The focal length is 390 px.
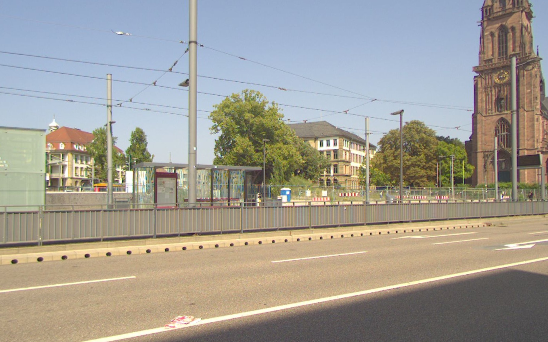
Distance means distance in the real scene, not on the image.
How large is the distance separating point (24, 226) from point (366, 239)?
30.8ft

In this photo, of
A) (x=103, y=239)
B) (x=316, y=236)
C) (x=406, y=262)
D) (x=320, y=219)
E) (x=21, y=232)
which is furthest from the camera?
(x=320, y=219)

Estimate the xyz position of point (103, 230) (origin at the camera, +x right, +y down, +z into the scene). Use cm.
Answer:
(-446, 148, 978)

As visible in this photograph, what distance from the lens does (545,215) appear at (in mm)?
23895

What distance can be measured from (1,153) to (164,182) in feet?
26.2

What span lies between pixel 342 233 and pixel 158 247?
6.81 metres

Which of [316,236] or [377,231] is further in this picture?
[377,231]

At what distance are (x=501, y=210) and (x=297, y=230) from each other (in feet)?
47.5

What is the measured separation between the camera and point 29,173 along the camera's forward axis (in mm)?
18133

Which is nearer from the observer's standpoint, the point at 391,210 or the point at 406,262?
the point at 406,262

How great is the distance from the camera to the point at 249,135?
7703cm

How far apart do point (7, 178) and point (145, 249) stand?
11972mm

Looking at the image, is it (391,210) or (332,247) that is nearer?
(332,247)

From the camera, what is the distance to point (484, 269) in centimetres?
735

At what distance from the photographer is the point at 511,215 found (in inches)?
894

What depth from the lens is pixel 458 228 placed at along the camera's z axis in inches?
629

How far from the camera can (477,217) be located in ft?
67.7

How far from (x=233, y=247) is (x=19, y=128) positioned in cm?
1412

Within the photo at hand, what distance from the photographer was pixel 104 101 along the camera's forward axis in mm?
19829

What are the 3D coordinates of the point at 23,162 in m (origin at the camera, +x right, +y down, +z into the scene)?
(-12.12, -0.42, 17.85)

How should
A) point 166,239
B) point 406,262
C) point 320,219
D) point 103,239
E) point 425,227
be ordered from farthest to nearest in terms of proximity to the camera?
point 425,227 → point 320,219 → point 166,239 → point 103,239 → point 406,262

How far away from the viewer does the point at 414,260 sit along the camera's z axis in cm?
817

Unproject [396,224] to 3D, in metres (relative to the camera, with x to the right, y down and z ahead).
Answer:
(5.04, 2.14, 16.54)
